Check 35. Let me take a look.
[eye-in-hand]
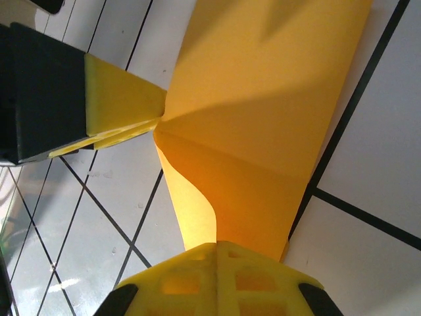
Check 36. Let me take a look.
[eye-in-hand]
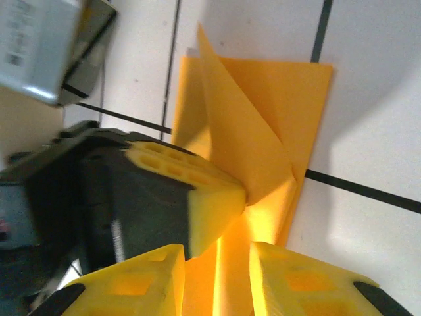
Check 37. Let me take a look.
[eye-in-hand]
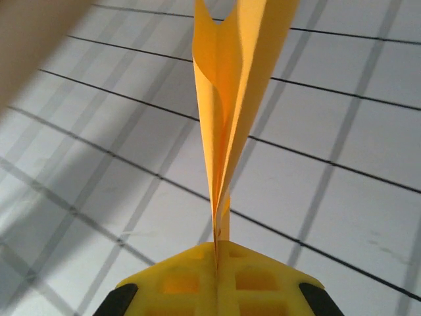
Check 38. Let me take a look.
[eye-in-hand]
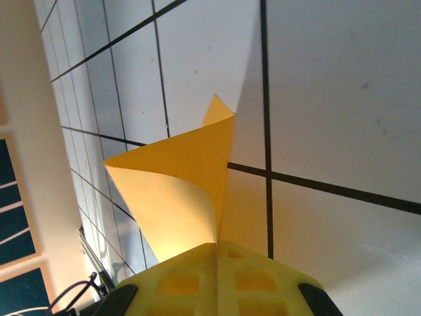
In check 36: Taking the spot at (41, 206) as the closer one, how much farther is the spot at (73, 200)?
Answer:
The depth gap between the spot at (41, 206) and the farther spot at (73, 200) is 0.8 in.
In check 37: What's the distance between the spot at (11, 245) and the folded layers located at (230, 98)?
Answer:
As the crow flies, the spot at (11, 245) to the folded layers located at (230, 98) is 18.0 in.
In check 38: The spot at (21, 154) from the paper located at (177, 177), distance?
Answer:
The straight-line distance between the spot at (21, 154) and the paper located at (177, 177) is 26.1 in.
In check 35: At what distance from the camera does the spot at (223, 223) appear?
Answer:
In camera coordinates, the spot at (223, 223) has a depth of 4.9 in.
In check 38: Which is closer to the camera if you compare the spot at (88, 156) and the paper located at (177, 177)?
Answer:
In the depth comparison of the spot at (88, 156) and the paper located at (177, 177), the closer one is the paper located at (177, 177).
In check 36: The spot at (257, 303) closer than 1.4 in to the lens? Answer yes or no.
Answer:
no
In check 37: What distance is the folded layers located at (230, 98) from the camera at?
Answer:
In camera coordinates, the folded layers located at (230, 98) have a depth of 3.3 in.
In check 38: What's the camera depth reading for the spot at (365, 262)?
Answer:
The spot at (365, 262) appears at a camera distance of 4.1 in.
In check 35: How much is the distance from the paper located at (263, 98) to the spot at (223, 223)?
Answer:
The distance of the paper located at (263, 98) from the spot at (223, 223) is about 2.5 in.
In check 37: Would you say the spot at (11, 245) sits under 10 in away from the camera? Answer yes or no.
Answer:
no
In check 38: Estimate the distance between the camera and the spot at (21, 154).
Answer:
The spot at (21, 154) sits 24.5 in from the camera.
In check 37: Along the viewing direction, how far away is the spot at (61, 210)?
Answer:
The spot at (61, 210) sits 15.3 in from the camera.
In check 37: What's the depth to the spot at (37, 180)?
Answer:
Along the camera's viewing axis, the spot at (37, 180) is 16.9 in out.
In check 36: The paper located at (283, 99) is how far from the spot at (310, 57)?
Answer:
A string stretched from the spot at (310, 57) to the paper located at (283, 99) would measure 0.8 in.
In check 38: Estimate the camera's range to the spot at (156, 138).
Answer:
The spot at (156, 138) sits 8.9 in from the camera.
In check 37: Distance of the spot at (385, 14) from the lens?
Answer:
The scene depth at the spot at (385, 14) is 14.5 in.
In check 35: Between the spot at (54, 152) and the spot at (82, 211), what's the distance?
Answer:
Measured point to point, the spot at (54, 152) and the spot at (82, 211) are 6.1 in apart.
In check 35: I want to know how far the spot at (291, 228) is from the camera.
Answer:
In camera coordinates, the spot at (291, 228) has a depth of 4.9 in.
